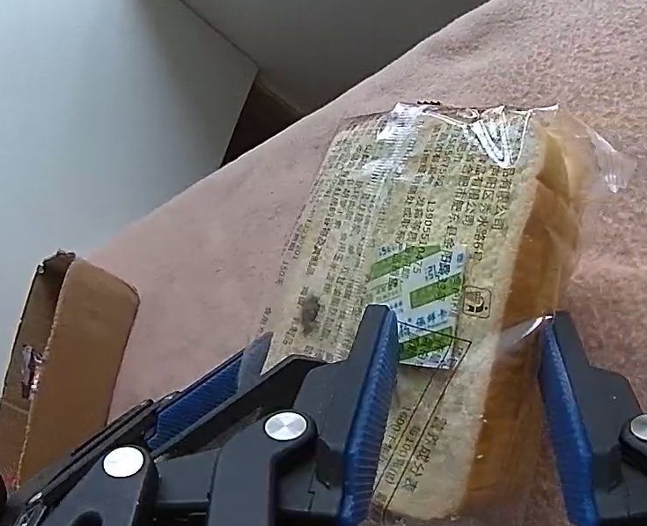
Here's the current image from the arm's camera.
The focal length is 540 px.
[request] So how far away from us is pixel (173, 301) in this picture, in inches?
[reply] Roughly 14.4 inches
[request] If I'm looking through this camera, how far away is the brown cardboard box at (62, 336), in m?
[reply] Roughly 0.366 meters
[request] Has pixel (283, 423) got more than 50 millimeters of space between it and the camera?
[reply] Yes
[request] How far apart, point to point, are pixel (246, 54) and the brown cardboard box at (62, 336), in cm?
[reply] Roughly 61.8 centimeters
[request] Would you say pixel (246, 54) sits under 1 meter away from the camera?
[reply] Yes
